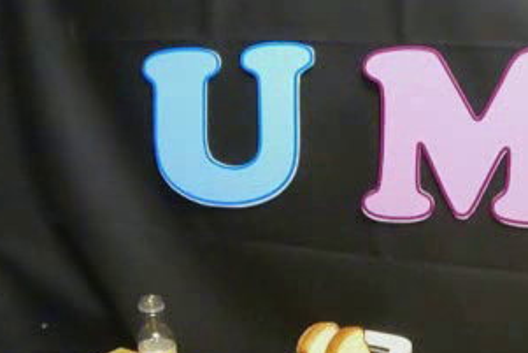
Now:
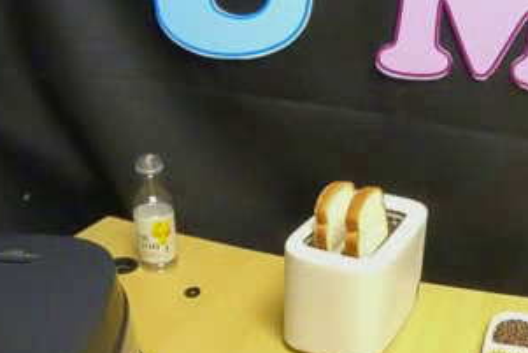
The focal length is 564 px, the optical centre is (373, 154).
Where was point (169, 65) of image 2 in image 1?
[172, 213]
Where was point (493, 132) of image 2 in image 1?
[479, 267]
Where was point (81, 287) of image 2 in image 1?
out of view
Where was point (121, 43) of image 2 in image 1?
[127, 189]
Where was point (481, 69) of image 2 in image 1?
[462, 208]
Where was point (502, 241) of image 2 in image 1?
out of view
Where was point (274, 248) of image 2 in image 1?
out of view
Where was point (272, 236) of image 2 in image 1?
out of view
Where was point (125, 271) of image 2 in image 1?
out of view
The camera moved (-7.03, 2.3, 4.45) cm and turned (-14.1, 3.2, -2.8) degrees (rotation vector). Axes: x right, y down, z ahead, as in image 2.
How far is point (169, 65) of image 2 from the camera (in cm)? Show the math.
Same point in image 1: (172, 213)
Lens distortion: too large to triangulate
Depth by eye: about 87.5 cm
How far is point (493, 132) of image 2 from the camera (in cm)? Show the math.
Same point in image 1: (479, 267)
Lens distortion: too large to triangulate
Depth by eye: about 84.0 cm
